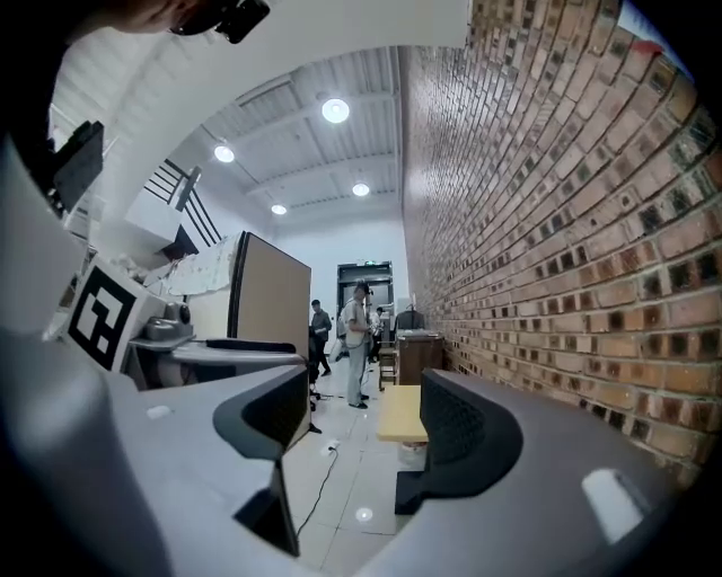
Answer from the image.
Operator: How far from the camera would you say the point at (271, 334) is? No need to be exact.
Robot: about 121 cm
Operator: Need depth of the table at (403, 414) from the camera. No need to be exact.
Robot: about 73 cm
Operator: How far back from the lens is the point at (349, 195)? No need to be exact.
Robot: about 611 cm
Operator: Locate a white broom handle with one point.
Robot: not in this picture
